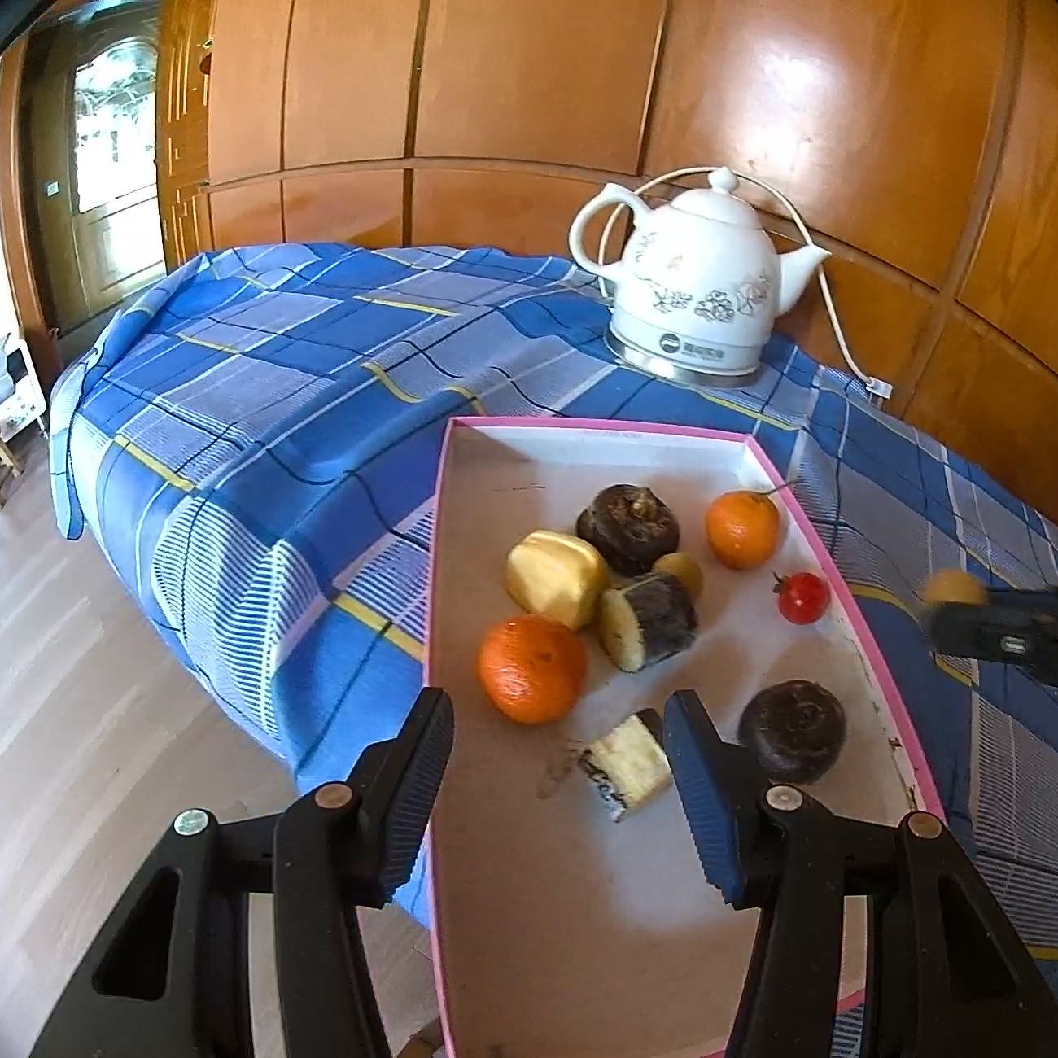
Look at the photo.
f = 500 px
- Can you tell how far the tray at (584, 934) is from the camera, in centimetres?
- roughly 13.1 centimetres
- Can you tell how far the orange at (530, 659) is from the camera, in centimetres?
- roughly 16.3 centimetres
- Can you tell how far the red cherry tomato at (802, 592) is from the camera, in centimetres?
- roughly 21.9 centimetres
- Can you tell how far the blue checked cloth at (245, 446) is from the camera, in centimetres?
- roughly 28.0 centimetres
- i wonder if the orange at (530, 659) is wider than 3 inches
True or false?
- false
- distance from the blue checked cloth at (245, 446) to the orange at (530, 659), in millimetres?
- roughly 255 millimetres
